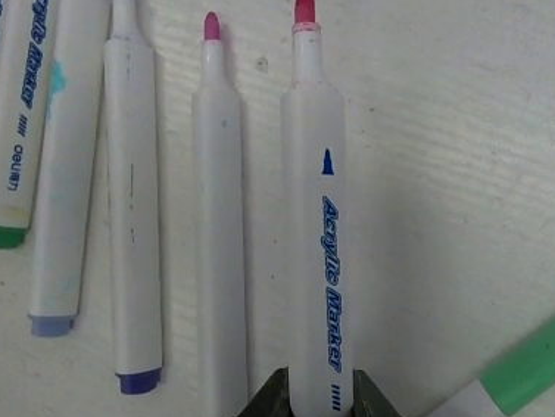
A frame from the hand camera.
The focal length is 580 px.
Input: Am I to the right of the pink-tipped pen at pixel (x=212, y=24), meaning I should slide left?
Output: yep
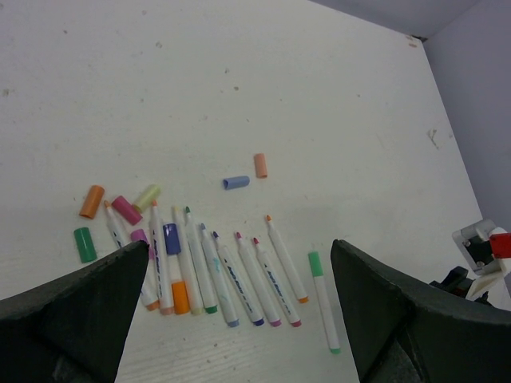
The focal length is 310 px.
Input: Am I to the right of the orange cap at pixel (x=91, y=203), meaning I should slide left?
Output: yep
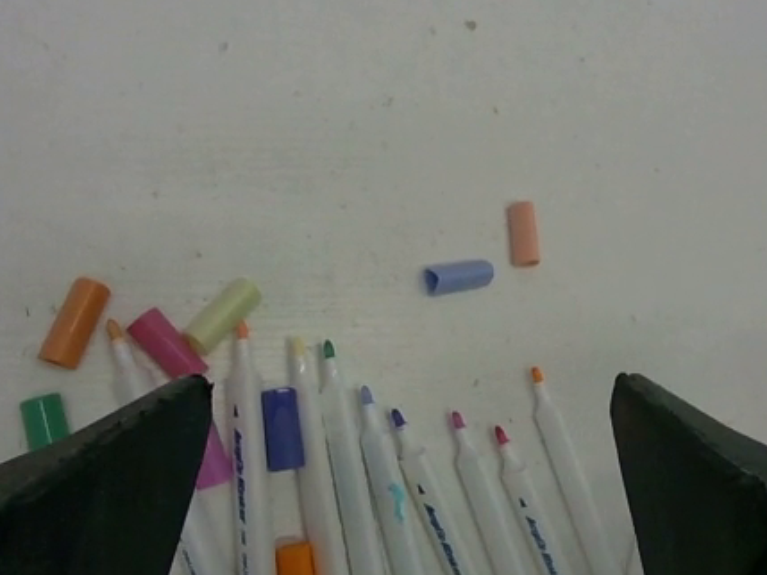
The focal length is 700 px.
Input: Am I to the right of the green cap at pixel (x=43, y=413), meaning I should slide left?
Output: yep
